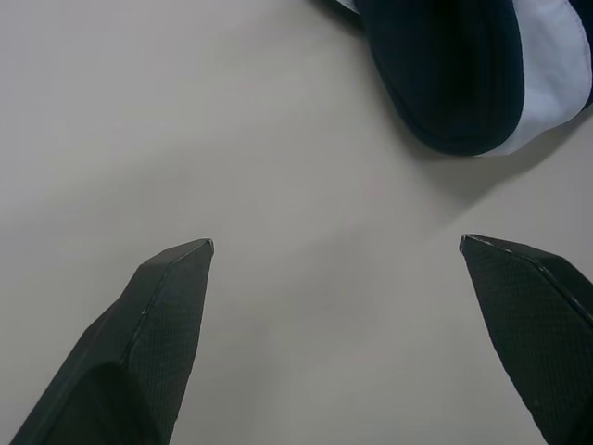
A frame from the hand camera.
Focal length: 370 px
The estimated depth of the jacket @ <463, 73> from the camera is 6.3 in.
The depth of the point at <561, 375> is 2.5 in.
In the real scene, the jacket @ <463, 73> and the point at <528, 48> are separated by 1.1 in, point to point.
The distance between the lens and the point at <466, 151> is 6.3 in.
